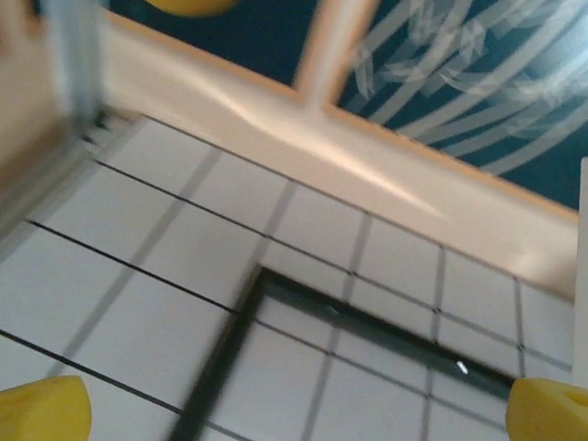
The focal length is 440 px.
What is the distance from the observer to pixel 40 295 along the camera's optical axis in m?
0.36

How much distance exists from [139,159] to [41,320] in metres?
0.21

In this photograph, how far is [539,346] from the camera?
476 mm

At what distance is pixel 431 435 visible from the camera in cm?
37.5

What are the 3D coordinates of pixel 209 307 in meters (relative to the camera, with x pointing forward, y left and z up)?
(0.397, 0.076, -0.080)

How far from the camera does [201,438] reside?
1.063 ft

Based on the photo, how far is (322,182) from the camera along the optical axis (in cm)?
53.1

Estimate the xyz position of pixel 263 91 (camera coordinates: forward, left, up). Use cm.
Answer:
(47.5, 3.3, 13.7)

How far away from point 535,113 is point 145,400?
0.42 meters

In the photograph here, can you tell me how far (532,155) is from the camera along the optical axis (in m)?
0.43

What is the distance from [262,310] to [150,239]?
12.9 centimetres

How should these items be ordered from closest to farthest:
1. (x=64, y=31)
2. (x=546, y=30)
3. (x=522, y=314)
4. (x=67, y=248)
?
1. (x=546, y=30)
2. (x=67, y=248)
3. (x=64, y=31)
4. (x=522, y=314)

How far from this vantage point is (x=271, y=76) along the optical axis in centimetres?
46.1

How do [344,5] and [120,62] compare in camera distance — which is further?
[120,62]

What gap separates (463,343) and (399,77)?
10.83 inches

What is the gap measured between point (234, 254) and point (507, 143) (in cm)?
29.1

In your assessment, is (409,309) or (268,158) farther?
(268,158)

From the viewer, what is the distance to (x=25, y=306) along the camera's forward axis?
0.35m

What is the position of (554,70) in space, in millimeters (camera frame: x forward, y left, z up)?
(380, -223, 128)

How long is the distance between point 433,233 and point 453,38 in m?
0.23

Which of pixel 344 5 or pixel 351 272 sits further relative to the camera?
pixel 351 272

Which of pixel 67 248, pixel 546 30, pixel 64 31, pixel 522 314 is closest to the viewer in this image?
pixel 546 30

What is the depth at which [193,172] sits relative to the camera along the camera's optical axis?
50.3 centimetres
